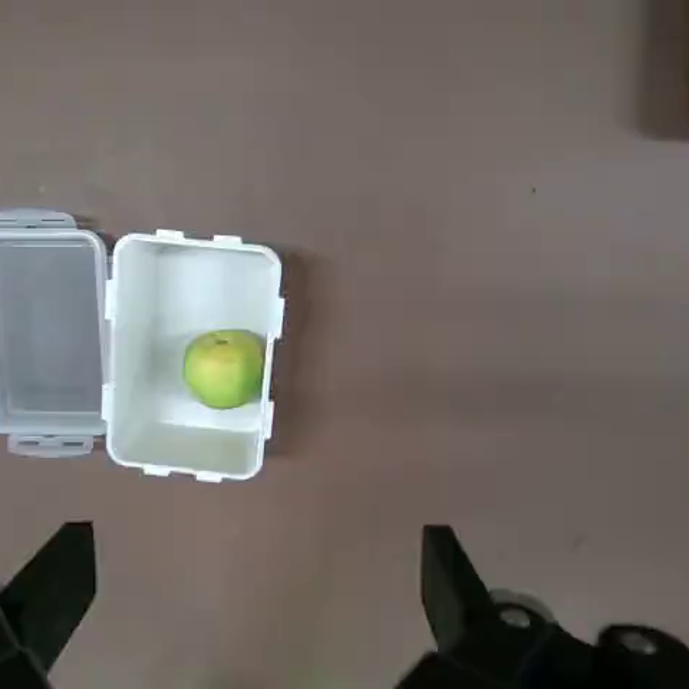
1. Side offset from my fingertips to the green apple?
[a] 2.3 in to the right
[b] 2.3 in to the left
[b] 2.3 in to the left
2. Is the white plastic box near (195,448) to your left, gripper-wise?
[a] No
[b] Yes
[b] Yes
3. how far do the fingers have to go forward to get to the white plastic box
[a] 11.1 in
[b] 16.2 in
[b] 16.2 in
4. Depth of the green apple from the viewer?
[a] 10.5 in
[b] 19.8 in
[b] 19.8 in
